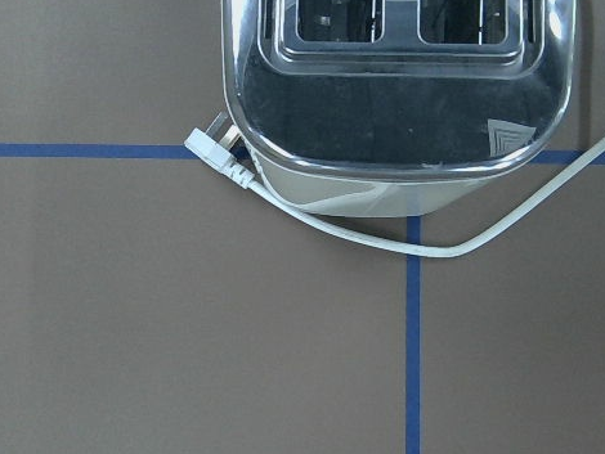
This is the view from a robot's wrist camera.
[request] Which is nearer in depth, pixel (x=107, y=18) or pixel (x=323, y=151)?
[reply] Pixel (x=323, y=151).
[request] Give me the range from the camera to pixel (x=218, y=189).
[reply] 17.3 inches.
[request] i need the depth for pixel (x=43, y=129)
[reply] 17.5 inches.
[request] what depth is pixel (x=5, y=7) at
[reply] 17.9 inches.
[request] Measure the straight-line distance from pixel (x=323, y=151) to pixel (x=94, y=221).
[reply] 9.7 inches.
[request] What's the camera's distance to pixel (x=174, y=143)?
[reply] 17.4 inches.
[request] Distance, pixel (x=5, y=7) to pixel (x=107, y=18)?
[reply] 3.2 inches.
